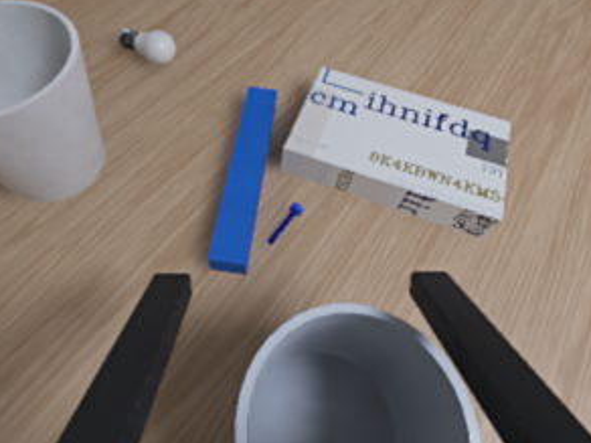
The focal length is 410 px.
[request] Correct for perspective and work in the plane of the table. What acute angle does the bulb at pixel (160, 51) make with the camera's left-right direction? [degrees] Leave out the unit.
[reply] 19
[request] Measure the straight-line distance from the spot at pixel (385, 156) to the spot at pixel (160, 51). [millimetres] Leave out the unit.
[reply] 171
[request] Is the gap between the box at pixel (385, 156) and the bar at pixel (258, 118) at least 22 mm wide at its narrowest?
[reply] No.
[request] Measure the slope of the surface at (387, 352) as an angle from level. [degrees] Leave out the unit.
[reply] 90
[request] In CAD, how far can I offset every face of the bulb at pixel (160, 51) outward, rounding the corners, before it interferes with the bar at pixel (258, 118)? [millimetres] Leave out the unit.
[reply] 65
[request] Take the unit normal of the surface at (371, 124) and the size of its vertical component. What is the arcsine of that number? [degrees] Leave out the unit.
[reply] 90
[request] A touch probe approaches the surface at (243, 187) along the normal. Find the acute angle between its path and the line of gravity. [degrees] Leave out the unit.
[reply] 0
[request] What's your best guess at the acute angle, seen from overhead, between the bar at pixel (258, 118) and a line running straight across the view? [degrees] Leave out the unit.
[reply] 84
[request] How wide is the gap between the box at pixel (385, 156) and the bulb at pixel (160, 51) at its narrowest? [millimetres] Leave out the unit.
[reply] 105
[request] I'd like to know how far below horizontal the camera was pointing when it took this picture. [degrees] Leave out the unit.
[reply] 62
